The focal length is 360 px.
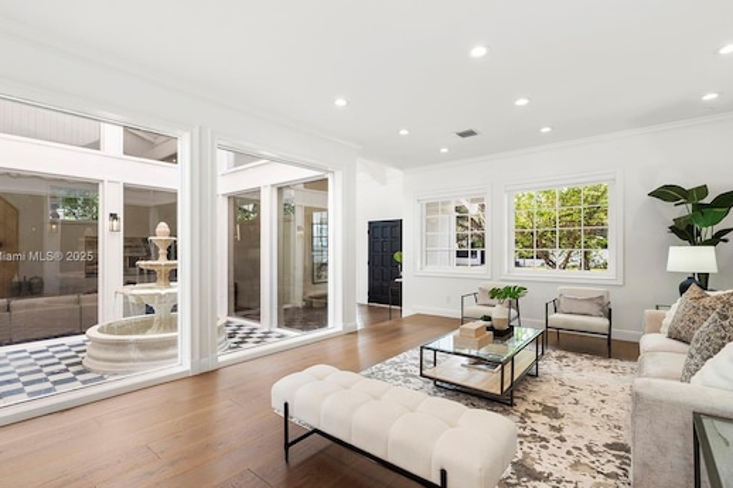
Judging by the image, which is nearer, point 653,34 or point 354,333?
point 653,34

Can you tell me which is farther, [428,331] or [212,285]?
[428,331]

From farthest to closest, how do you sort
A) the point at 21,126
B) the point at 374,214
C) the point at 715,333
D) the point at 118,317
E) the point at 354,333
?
the point at 374,214 → the point at 354,333 → the point at 118,317 → the point at 21,126 → the point at 715,333

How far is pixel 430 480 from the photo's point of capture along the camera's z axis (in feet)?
4.91

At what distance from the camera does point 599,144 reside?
5.05m

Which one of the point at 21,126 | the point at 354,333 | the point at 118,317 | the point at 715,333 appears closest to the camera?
the point at 715,333

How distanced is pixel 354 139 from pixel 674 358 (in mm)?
4210

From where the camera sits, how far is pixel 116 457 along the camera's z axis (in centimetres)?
211

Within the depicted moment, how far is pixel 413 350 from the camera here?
4.37 metres

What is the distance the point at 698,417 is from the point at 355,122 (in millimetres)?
4029

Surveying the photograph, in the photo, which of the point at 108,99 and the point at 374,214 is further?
the point at 374,214

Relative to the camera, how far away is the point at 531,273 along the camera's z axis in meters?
5.60

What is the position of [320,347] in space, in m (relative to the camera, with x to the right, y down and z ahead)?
(-0.59, 1.32, 4.53)

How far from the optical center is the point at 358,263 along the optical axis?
888cm

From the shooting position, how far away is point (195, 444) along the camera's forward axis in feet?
7.40

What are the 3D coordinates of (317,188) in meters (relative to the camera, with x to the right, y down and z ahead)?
(-0.77, -0.85, 5.70)

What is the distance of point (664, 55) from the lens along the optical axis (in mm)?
2965

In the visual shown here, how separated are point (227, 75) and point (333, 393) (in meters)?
2.88

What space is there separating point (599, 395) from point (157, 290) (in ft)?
14.5

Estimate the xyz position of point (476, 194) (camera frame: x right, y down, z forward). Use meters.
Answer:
(1.86, -0.83, 6.19)

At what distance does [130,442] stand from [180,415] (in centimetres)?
40

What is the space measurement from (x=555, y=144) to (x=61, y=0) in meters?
5.56

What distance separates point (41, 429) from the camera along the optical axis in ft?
8.00
